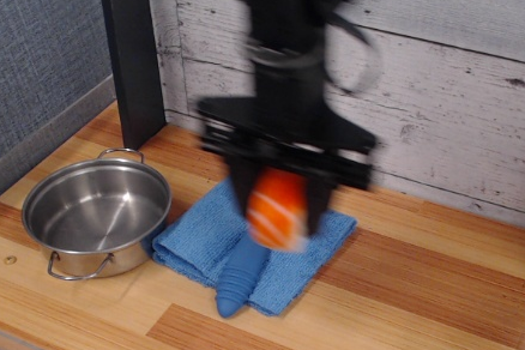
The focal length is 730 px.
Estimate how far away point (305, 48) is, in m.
0.339
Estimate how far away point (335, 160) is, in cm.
38.5
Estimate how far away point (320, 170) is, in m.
0.383
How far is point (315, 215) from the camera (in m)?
0.406
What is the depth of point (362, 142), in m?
0.374
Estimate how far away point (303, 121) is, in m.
0.369
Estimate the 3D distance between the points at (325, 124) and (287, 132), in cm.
2.3
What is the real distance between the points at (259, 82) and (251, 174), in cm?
6.1
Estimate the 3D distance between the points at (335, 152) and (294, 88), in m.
0.046
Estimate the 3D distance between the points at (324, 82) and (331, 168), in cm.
4.6
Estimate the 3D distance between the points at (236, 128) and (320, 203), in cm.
6.1
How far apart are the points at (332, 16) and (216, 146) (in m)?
0.107
